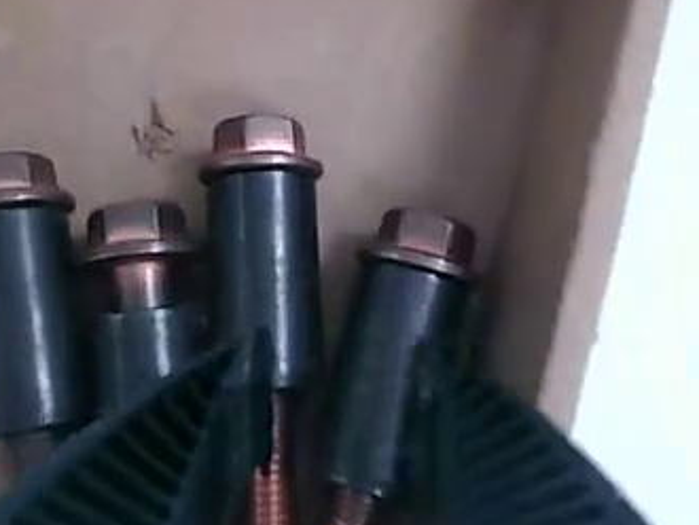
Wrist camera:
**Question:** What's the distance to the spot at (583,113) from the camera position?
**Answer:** 14.2 cm

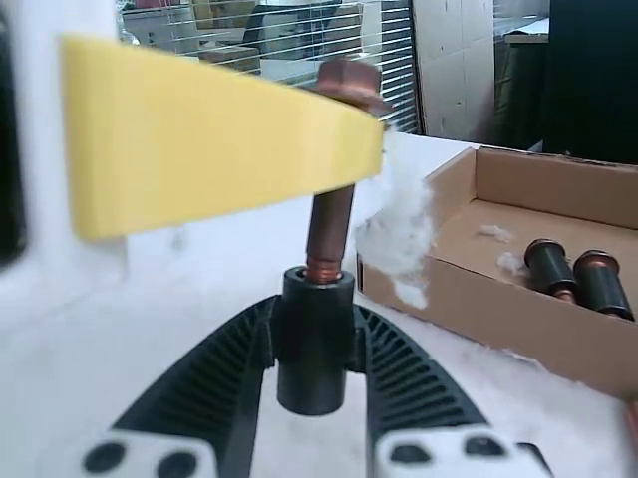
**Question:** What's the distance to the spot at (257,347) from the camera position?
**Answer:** 10.8 cm

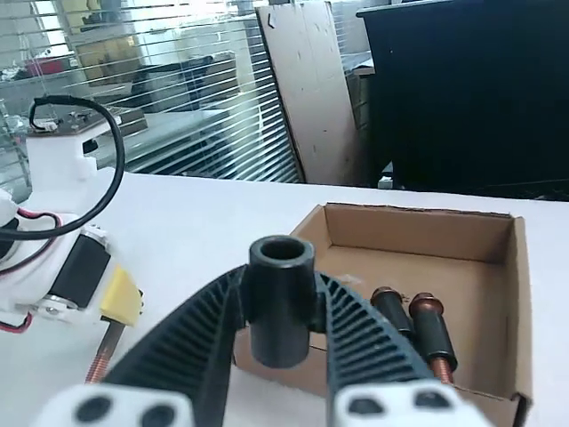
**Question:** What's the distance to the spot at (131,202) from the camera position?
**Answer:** 57.1 cm

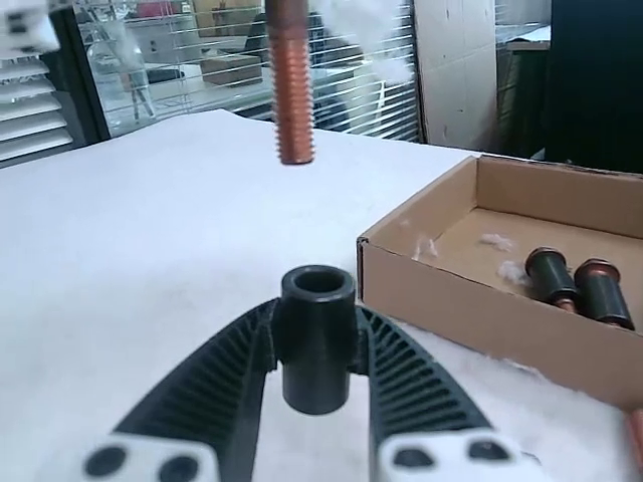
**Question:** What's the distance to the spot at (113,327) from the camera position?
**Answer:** 25.4 cm

